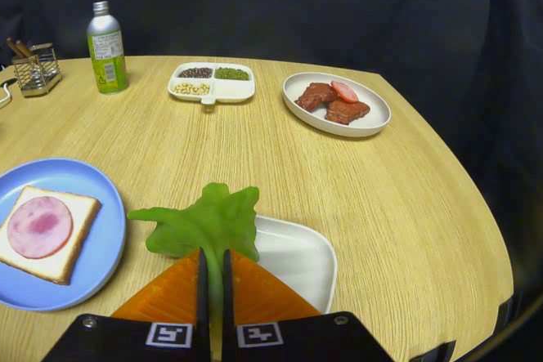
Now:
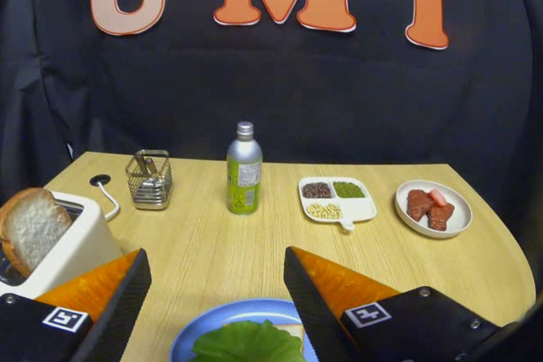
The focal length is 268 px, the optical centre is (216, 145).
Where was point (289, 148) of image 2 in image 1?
[188, 44]
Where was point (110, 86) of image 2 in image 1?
[35, 9]
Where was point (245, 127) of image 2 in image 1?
[99, 3]
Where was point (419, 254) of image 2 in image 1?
[300, 148]
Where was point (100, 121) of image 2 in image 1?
[29, 44]
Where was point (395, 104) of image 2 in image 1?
[304, 2]
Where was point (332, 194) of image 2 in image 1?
[209, 76]
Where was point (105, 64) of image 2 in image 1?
out of view
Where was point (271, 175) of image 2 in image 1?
[158, 63]
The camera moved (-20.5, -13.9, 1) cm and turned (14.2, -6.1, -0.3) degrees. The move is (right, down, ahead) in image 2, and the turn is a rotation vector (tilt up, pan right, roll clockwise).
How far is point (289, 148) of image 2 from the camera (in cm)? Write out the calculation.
Same point in image 1: (188, 44)
Lens distortion: too large to triangulate
Depth by eye ≈ 75.1 cm
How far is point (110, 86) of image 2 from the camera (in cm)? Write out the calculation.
Same point in image 1: (35, 9)
Lens distortion: too large to triangulate
Depth by eye ≈ 83.9 cm
